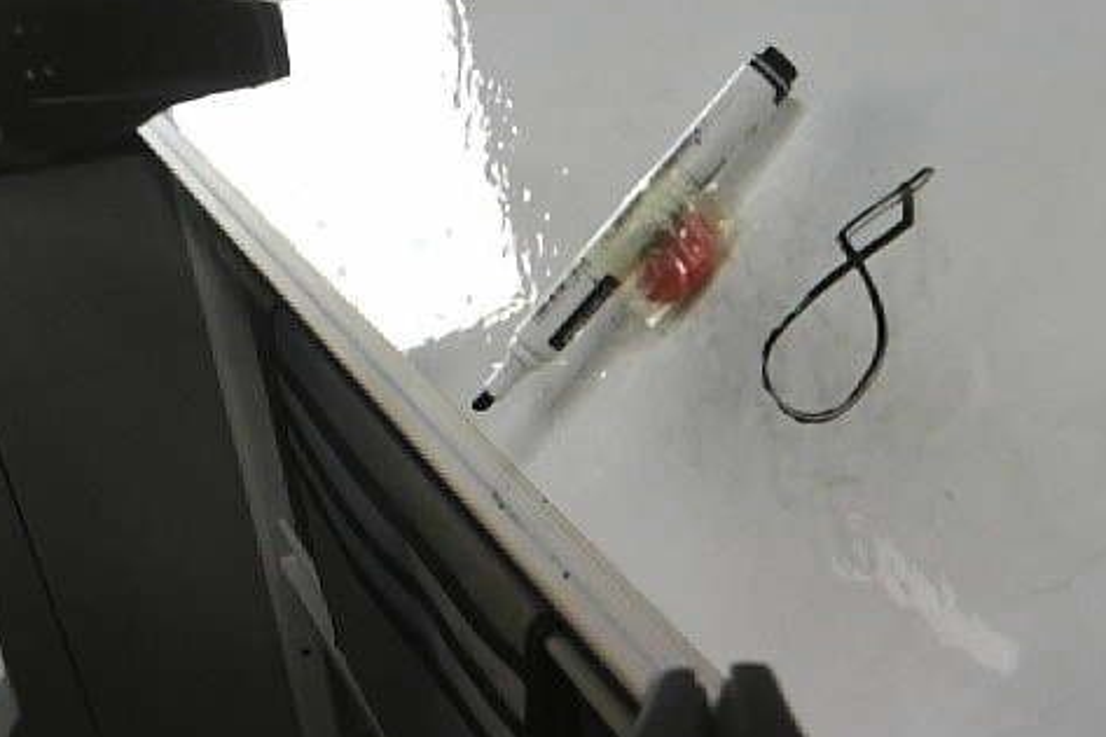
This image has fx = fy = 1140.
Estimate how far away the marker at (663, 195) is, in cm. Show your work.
True span ~ 14.9 cm
Endpoints: (475, 410), (784, 59)
Span in the image = sqrt((784 - 475)**2 + (410 - 59)**2) = 468 px
Distance = focal length * true span / span in the image = 1140 * 14.9 / 468 = 36.3 cm
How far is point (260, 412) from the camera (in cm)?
104.5
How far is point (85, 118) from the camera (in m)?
0.324
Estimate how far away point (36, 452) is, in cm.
99.6
